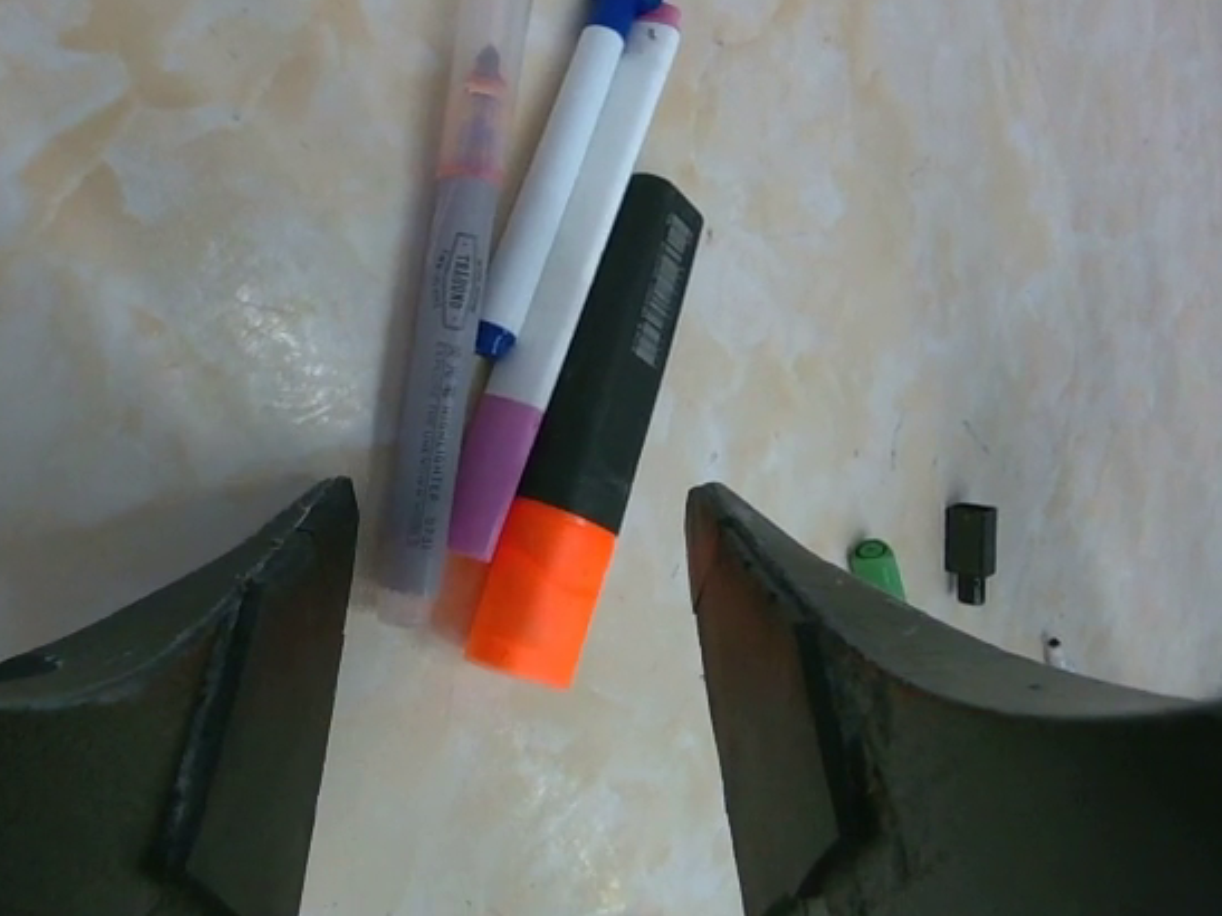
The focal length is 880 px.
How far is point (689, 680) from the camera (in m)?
0.217
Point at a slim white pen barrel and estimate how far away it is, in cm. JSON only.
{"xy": [519, 260], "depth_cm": 16.6}
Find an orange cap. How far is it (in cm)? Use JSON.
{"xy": [555, 555], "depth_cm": 16.5}
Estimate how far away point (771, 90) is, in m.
0.223
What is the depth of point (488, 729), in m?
0.178
